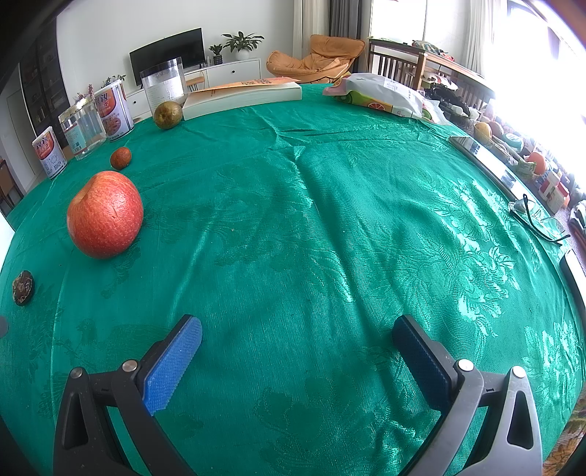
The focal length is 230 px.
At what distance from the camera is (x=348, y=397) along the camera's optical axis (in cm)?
8.9

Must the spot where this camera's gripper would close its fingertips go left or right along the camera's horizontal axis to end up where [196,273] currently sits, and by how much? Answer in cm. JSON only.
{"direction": "left", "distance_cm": 6.3}

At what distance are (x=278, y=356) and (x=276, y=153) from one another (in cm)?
18.3

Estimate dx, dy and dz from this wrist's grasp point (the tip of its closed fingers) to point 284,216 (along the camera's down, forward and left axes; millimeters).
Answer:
(-61, 27, 9)

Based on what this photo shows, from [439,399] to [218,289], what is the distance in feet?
0.400

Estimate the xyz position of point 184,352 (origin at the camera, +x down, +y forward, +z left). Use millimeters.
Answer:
(46, 86, 50)

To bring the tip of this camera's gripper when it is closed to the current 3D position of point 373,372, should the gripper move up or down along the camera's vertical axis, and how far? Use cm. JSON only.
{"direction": "down", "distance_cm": 2.3}

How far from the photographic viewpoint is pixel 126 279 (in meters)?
0.125

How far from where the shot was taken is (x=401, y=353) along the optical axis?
0.093 m

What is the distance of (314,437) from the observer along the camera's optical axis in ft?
0.254

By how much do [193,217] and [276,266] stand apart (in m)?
0.079

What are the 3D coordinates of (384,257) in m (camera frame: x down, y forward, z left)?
(0.003, 0.136, -0.056)

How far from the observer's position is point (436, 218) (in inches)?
6.13

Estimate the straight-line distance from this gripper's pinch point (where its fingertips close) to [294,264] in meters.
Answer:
0.029

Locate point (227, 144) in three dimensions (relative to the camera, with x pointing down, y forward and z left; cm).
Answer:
(-12.2, 22.7, 7.8)

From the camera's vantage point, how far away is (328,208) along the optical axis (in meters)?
0.161

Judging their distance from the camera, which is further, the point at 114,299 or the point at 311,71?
the point at 311,71

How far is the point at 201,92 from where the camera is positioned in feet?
1.015

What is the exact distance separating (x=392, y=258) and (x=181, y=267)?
0.135 m

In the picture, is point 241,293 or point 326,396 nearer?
point 326,396

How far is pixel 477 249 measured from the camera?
0.455 ft

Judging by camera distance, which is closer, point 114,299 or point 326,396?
point 326,396

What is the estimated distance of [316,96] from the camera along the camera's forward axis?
13.55 inches

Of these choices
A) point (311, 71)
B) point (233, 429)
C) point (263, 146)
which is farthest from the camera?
point (311, 71)

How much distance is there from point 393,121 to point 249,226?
0.288m

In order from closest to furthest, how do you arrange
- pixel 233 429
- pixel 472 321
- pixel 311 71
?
pixel 233 429 < pixel 472 321 < pixel 311 71

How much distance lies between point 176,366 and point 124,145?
38.2 cm
